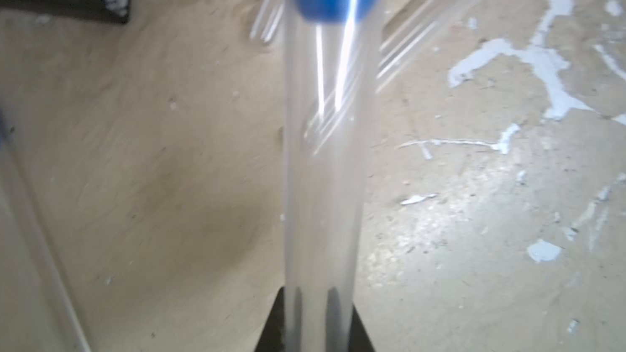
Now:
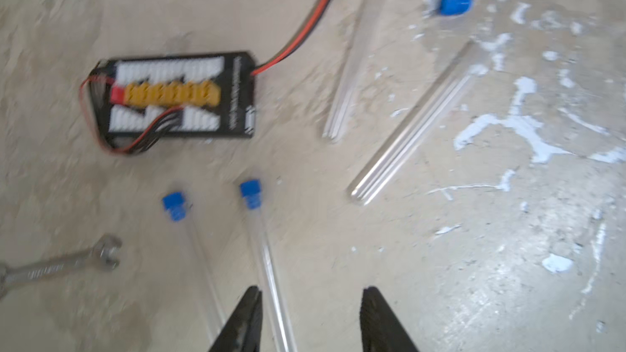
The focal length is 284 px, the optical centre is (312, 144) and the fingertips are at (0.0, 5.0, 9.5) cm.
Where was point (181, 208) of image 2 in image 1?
out of view
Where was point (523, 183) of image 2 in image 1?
[526, 145]
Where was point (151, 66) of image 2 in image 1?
out of view
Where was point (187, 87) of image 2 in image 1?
out of view
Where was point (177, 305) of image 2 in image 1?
out of view
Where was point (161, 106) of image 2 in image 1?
out of view
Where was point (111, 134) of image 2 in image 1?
out of view
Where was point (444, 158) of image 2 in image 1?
[431, 97]
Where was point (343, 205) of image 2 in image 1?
[273, 153]
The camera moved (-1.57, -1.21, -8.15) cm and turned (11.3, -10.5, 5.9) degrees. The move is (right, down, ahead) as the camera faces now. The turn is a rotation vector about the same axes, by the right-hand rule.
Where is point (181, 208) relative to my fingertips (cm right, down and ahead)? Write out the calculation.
Match in image 1: out of view, so can't triangulate
Estimated depth ≈ 23.6 cm
Right of the camera ≈ -10.9 cm
Down from the camera ≈ 5.0 cm
Offset = (right, down, depth) - fingertips = (-10.9, 5.0, 23.6) - (0.0, 5.0, 9.5) = (-10.9, 0.0, 14.1) cm
Between the fingers? no
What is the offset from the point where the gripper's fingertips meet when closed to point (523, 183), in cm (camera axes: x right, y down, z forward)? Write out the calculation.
Match in image 1: (526, 145)
Lens distortion: small
Corrected for the turn = (526, 145) rotated by (-11.3, 10.5, -5.9) degrees = (628, 178)
Disparity in x = 628 - 523 = 105 px
Pixels from centre = 628 - 312 = 316 px
Depth = (focal length × move right - pixels from centre × move ahead) / disparity = (284 × (-1.57) - 316 × (-8.15)) / 105 = (-445.88 - (-2575.4)) / 105 = 2129.52 / 105 = 20.3 cm
Right of the camera = (x - centre x) × depth / focal length = (523 - 312) × 20.3 / 284 = 15.1 cm
Down from the camera = (y - centre y) × depth / focal length = (183 - 144) × 20.3 / 284 = 2.8 cm
Offset = (right, down, depth) - fingertips = (15.1, 2.8, 20.3) - (0.0, 5.0, 9.5) = (15.1, -2.2, 10.8) cm
Between the fingers? no
